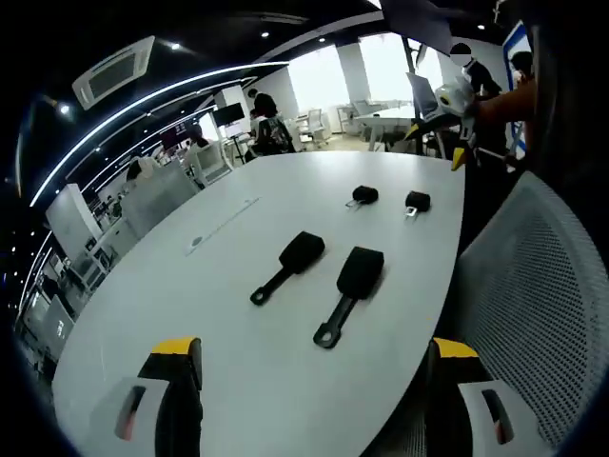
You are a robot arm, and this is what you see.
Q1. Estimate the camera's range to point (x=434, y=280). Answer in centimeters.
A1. About 24.2 centimeters.

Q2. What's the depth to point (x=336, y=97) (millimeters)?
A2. About 3661 millimeters.

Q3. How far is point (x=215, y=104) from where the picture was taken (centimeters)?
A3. About 411.4 centimeters.

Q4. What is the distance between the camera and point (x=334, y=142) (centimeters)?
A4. About 358.2 centimeters.

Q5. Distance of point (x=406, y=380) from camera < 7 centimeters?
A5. No.

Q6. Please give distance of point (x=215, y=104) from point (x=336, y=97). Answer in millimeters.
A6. About 3283 millimeters.

